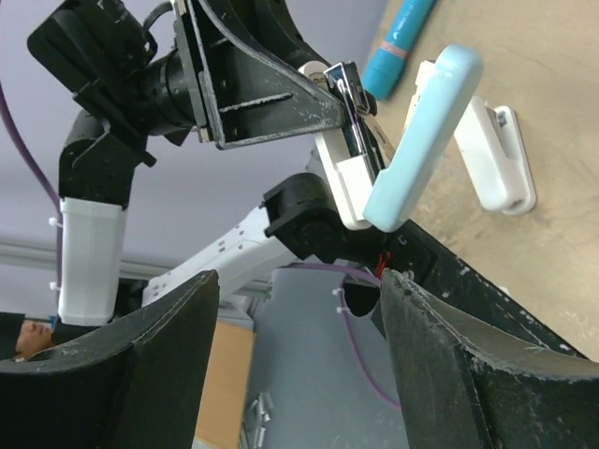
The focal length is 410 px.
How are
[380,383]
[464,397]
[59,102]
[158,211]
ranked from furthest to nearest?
[158,211] > [59,102] > [380,383] > [464,397]

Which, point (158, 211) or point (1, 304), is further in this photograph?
point (1, 304)

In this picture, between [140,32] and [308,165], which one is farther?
[308,165]

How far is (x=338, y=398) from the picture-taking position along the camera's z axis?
52.3cm

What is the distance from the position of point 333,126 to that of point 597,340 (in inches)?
9.06

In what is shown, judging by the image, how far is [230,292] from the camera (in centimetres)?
48.2

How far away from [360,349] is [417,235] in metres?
0.160

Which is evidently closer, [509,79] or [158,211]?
[509,79]

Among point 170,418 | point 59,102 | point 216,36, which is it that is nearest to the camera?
point 170,418

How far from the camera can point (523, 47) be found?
37.1 cm

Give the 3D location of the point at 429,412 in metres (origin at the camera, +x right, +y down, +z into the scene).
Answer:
(0.030, 0.044, 0.093)

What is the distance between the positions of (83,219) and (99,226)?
15 millimetres

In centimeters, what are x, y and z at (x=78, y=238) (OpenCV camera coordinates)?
(-20.5, 1.4, 37.4)

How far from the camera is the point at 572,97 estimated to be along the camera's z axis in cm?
31.9

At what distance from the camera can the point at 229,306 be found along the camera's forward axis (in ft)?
2.871

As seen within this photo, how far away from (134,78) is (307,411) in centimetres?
49.3

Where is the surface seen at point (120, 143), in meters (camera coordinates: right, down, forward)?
(-0.142, -0.064, 0.322)

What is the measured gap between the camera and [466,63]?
7.20 inches

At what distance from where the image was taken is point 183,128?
1.071 ft

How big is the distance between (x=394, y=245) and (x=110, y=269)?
0.308 meters

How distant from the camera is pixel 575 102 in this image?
1.037 ft

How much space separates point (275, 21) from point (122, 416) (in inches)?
10.21

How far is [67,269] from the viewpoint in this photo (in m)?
0.394
